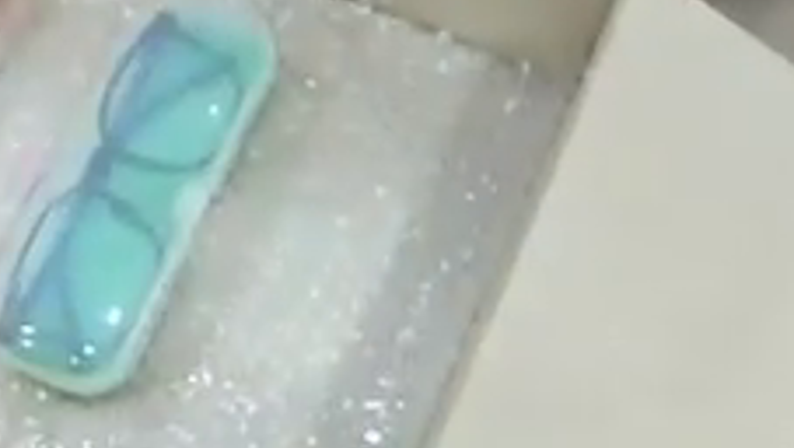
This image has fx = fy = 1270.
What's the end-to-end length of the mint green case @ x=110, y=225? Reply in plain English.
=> Tip to tip, the mint green case @ x=110, y=225 measures about 158 mm.
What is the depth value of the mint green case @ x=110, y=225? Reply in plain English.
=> The distance from the camera to the mint green case @ x=110, y=225 comes out to 451 mm.
